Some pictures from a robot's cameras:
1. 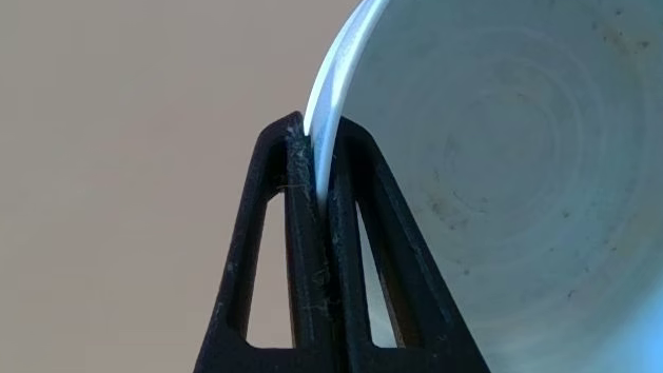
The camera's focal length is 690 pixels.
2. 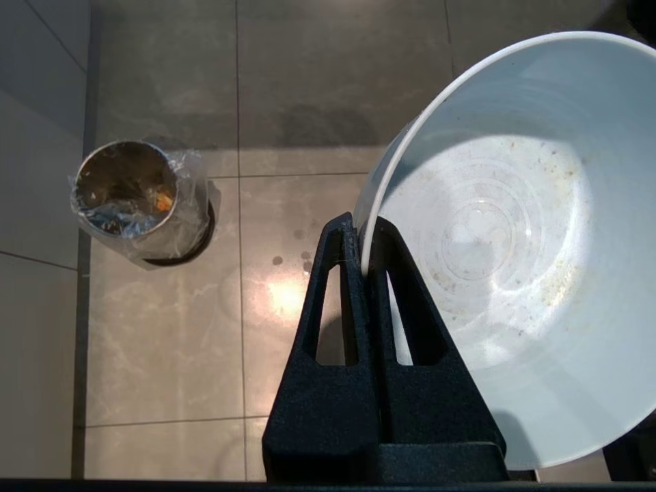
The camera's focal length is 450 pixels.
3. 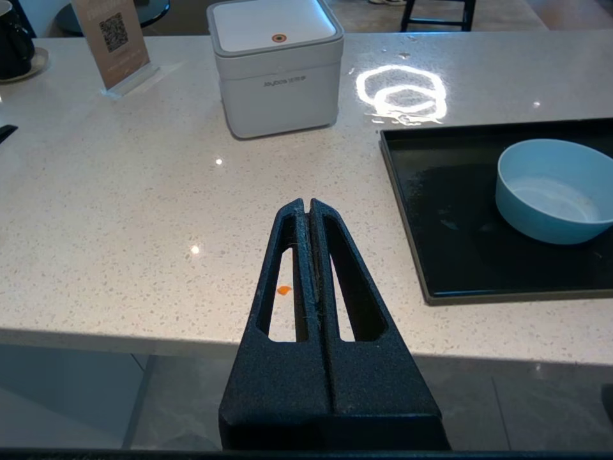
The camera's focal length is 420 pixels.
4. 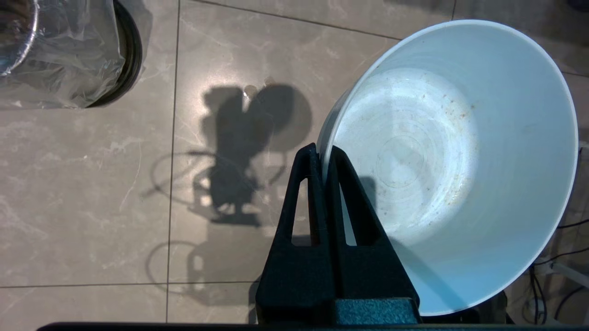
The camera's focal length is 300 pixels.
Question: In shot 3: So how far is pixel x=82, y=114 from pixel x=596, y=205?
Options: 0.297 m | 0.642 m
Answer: 0.642 m

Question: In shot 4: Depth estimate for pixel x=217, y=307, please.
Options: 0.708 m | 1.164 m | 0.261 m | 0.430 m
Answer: 0.708 m

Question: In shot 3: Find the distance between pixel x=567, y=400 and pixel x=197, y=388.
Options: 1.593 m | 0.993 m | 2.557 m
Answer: 0.993 m

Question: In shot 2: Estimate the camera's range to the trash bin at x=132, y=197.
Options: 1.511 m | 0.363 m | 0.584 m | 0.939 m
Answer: 0.939 m

